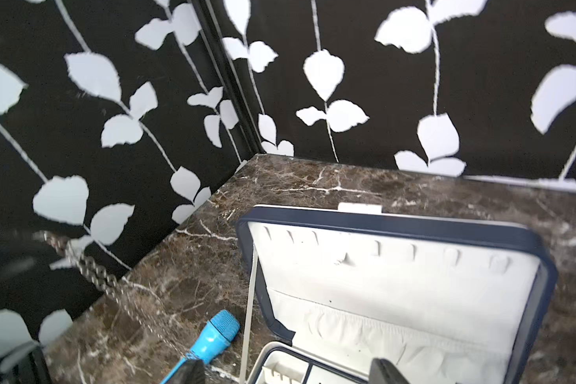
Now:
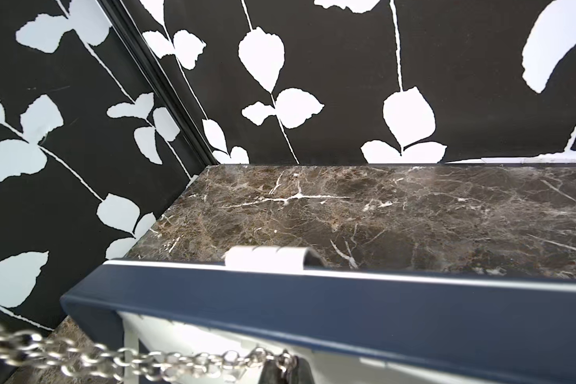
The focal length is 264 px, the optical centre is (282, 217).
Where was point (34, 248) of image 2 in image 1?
[125, 201]
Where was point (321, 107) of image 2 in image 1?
[366, 118]
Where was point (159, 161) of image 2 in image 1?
[219, 144]
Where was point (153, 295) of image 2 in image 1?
[302, 219]
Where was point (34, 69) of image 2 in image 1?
[144, 61]
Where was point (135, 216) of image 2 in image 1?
[196, 188]
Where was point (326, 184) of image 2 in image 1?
[362, 181]
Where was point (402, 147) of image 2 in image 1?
[429, 159]
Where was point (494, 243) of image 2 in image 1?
hidden
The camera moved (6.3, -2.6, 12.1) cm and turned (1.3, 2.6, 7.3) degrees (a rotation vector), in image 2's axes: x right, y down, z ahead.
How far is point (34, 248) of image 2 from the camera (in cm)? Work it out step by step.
In image 1: (125, 201)
Lens distortion: small
Corrected for the turn = (125, 201) rotated by (-1.3, -2.6, -7.3) degrees = (108, 228)
Disparity in x = 108 - 34 = 74 px
Pixels from centre = 108 - 282 = -174 px
Depth = (focal length * move right - pixels from centre * move ahead) / disparity = (264 * 6.3 - (-174) * 12.1) / 74 = (1663.2 - (-2105.4)) / 74 = 3768.6 / 74 = 50.9 cm
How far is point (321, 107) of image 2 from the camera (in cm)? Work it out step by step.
In image 1: (366, 118)
Lens distortion: small, but non-square pixels can throw off triangulation
Estimated depth ~ 48.5 cm
